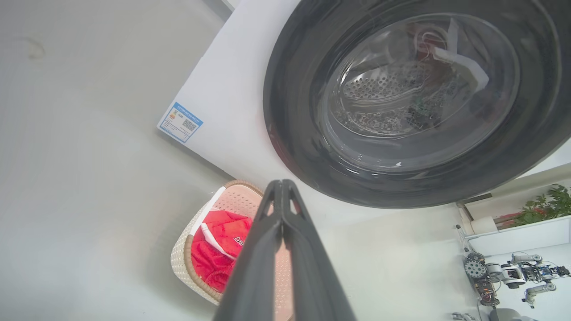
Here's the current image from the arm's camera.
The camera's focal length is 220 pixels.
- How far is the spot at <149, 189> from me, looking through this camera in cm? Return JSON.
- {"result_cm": 49.3}
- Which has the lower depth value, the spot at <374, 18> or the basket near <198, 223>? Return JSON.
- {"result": "spot at <374, 18>"}
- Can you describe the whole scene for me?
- A front-loading washing machine stands on a pale floor, with a laundry basket holding some clothing close by. The gripper's dark fingers reach in from the bottom of the view. Off to the right there are some green leaves and some robotic or mechanical equipment.
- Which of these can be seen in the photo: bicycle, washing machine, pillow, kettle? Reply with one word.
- Washing machine
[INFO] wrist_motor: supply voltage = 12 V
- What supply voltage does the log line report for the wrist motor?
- The log line reports a supply voltage of 12 V.
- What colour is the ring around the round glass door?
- The ring around the round glass door is black.
